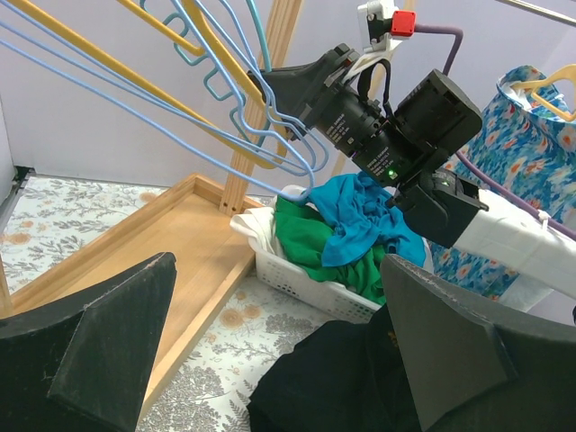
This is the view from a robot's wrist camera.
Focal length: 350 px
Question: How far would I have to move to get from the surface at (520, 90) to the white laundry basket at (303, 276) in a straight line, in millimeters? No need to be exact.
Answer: 527 millimetres

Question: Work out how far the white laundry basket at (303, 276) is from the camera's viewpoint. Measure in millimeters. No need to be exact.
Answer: 603 millimetres

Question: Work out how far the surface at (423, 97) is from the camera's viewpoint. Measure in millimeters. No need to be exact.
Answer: 327 millimetres

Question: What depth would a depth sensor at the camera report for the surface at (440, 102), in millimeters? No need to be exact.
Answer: 320 millimetres

